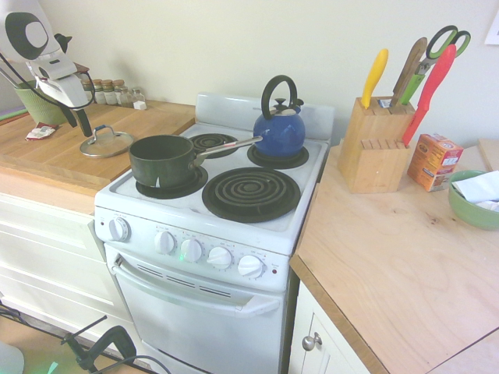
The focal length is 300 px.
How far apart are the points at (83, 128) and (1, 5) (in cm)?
30.0
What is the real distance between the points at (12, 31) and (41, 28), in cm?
7.3
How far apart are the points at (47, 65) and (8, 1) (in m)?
0.130
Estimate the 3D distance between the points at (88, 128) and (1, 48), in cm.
26.5
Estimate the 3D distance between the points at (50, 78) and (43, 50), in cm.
6.3
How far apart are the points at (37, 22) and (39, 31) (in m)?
0.017
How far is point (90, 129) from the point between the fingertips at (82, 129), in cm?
5.1
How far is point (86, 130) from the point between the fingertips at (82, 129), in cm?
5.2
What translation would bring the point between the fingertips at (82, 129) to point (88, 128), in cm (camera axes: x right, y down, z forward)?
3.8, 0.3, -3.9
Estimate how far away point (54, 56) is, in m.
0.714
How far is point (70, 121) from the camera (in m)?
0.876
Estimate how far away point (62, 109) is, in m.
0.849
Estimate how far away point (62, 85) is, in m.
0.707
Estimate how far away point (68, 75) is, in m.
0.718
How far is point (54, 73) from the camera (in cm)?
69.1
